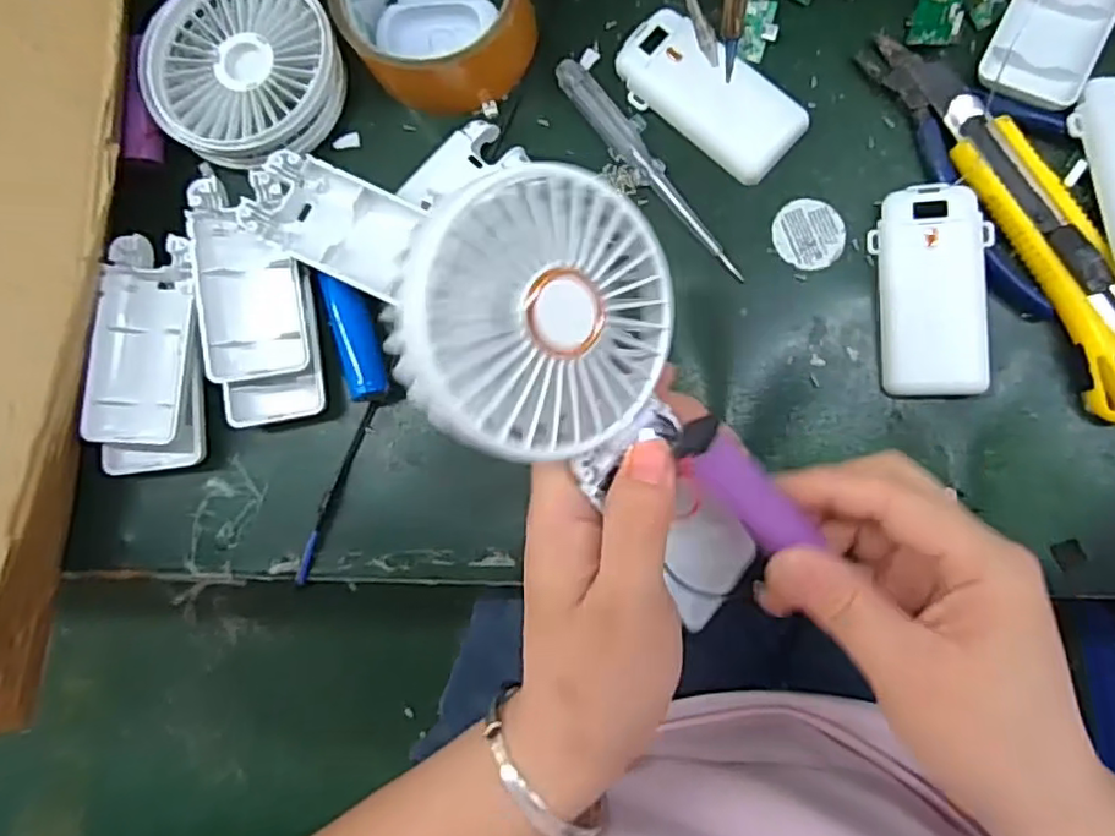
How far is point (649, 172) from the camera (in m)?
0.36
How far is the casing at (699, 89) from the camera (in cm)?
36.9
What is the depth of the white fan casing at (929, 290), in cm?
34.5
